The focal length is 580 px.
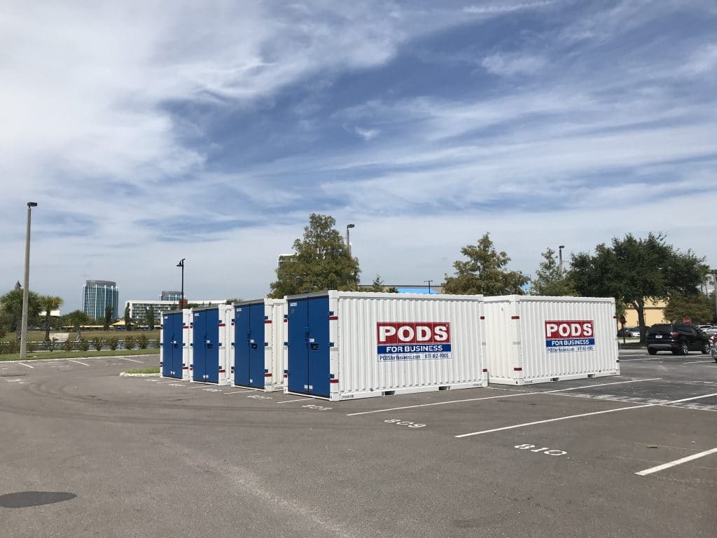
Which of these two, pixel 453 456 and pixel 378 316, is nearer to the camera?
pixel 453 456

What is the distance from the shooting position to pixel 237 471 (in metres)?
7.14

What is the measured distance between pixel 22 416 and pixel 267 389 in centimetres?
636

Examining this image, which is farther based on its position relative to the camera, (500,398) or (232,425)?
(500,398)

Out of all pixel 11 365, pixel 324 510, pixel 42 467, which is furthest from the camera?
pixel 11 365

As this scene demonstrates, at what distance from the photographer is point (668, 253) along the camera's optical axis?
4425cm

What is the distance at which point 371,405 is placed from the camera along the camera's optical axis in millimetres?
13219

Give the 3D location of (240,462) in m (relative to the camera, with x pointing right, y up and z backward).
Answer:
(-1.55, -2.55, -7.60)

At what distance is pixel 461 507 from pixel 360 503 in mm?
997

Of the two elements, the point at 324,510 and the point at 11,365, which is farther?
the point at 11,365

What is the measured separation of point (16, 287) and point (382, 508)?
5656 cm

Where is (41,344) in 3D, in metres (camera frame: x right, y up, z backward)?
(-27.42, -6.51, -50.03)

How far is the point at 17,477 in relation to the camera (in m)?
7.02

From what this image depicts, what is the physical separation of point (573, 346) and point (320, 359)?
8765mm

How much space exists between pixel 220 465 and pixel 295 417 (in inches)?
162

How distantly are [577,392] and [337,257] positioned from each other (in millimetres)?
18439

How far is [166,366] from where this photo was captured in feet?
74.3

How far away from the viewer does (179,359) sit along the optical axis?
21688 mm

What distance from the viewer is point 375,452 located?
813 centimetres

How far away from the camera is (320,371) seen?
14625 mm

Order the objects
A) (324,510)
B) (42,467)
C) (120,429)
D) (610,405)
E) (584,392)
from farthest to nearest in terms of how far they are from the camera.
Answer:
(584,392) > (610,405) > (120,429) > (42,467) > (324,510)

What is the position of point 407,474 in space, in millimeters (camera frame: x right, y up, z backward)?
(579, -2447, -6883)

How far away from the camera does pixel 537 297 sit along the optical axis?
1781 centimetres
